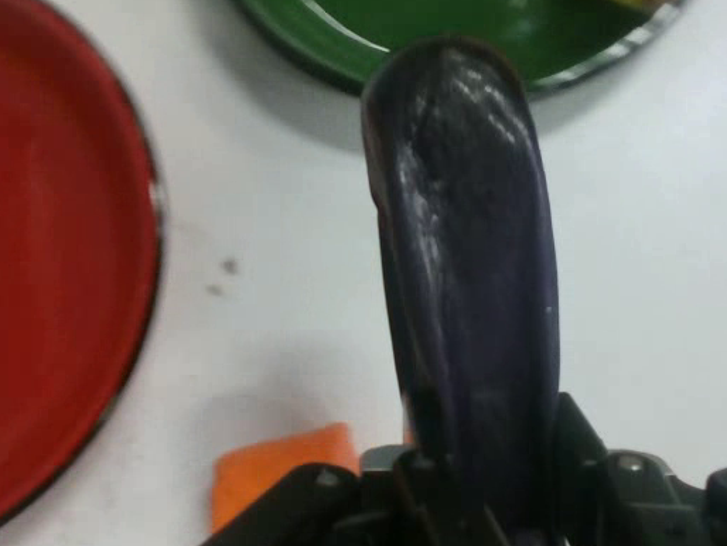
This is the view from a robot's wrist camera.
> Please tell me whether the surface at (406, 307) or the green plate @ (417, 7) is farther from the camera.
the green plate @ (417, 7)
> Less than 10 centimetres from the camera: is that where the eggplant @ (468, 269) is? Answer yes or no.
no
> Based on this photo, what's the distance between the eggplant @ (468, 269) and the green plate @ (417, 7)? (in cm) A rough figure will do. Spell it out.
twenty-four centimetres
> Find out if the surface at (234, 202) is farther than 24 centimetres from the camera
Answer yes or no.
yes
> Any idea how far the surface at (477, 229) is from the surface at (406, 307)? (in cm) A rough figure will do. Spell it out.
two centimetres
